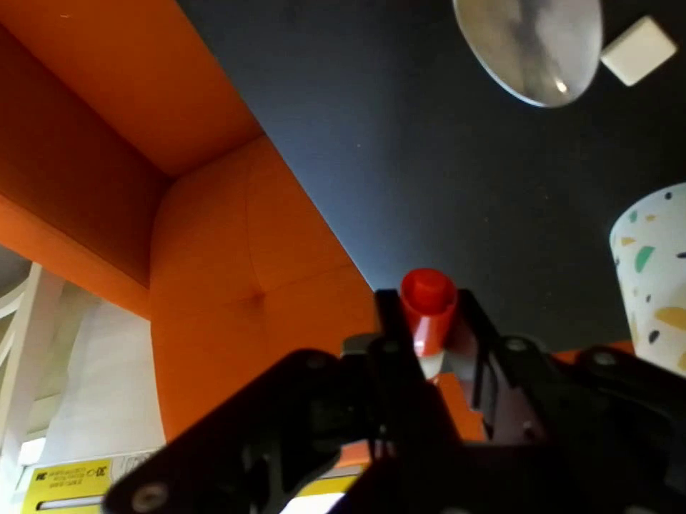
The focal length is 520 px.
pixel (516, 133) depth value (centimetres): 22.6
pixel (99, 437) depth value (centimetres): 85.3
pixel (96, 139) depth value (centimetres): 72.9
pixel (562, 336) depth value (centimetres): 34.2
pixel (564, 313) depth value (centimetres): 32.4
